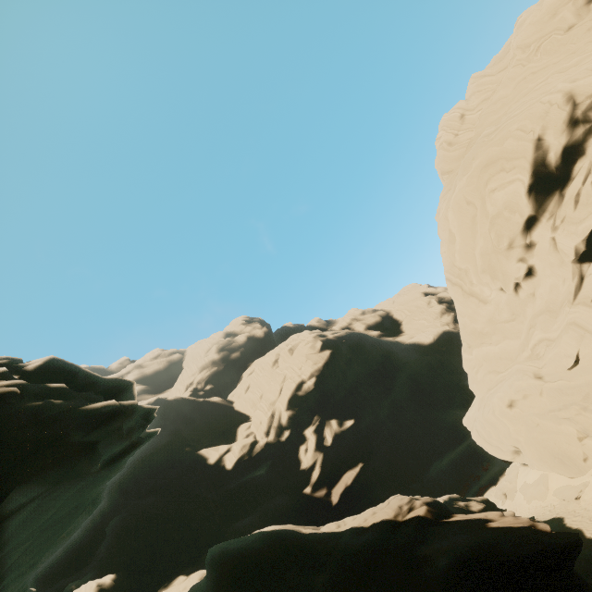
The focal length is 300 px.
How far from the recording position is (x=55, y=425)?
21.8 ft

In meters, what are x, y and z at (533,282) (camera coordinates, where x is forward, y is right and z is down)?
(23.39, 18.75, -1.06)

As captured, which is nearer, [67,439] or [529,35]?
[67,439]

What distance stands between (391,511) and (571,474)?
50.3ft

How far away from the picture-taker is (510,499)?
1094 inches

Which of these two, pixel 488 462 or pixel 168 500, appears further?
pixel 488 462

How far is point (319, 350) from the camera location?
58156 mm

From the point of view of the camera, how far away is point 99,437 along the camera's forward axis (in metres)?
7.50

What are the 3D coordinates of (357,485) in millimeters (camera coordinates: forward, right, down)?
(43156, 8968, 27580)

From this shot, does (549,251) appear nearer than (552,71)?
Yes

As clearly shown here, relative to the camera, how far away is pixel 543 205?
21547 mm

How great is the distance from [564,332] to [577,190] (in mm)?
9878

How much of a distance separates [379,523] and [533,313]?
20.4 metres

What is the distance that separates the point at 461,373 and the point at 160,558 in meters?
60.6

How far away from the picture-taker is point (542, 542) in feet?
31.9

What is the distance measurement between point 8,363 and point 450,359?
7588cm

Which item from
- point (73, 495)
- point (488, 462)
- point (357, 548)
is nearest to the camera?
point (73, 495)

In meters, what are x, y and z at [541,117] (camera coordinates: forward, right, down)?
(22.08, 18.32, -13.28)

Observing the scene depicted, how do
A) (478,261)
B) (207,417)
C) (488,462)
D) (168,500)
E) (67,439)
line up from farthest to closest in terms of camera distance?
(207,417)
(488,462)
(168,500)
(478,261)
(67,439)

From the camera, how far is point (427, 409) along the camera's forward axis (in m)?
54.6

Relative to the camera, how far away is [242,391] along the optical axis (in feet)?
200

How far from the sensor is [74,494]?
891cm

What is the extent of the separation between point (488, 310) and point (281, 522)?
114ft
